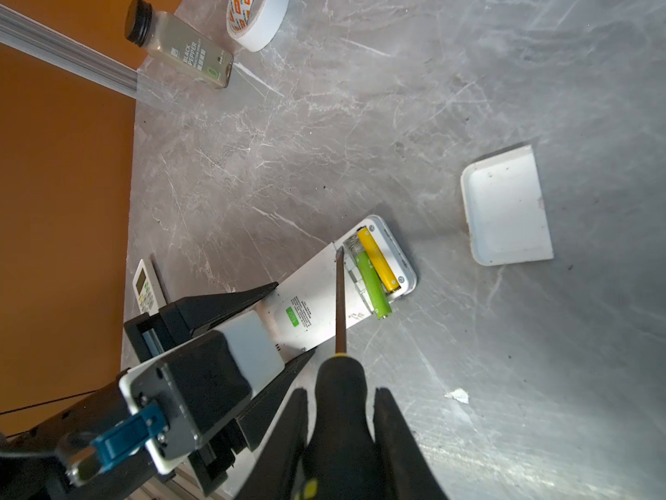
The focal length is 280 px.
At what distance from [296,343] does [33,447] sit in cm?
14.6

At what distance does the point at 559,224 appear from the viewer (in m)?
0.139

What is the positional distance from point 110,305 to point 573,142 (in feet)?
2.430

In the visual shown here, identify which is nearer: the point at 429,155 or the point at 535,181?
the point at 535,181

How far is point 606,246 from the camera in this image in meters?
0.127

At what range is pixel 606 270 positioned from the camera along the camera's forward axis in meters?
0.127

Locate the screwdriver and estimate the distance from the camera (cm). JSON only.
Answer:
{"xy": [341, 303], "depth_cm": 14.2}

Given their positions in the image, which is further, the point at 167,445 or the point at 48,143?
the point at 48,143

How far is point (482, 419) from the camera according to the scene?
0.156 metres

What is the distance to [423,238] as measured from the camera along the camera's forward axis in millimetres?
185

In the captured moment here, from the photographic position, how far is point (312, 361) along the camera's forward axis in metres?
0.240

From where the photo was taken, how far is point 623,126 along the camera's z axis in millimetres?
126

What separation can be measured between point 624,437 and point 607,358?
0.100 feet

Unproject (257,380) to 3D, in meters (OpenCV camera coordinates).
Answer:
(-0.031, 0.050, 0.118)

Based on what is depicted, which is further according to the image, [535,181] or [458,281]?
[458,281]

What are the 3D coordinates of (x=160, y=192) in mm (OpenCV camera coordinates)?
(-300, -94, 497)

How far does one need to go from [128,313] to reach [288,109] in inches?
20.17

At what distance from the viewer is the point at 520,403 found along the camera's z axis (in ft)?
0.476
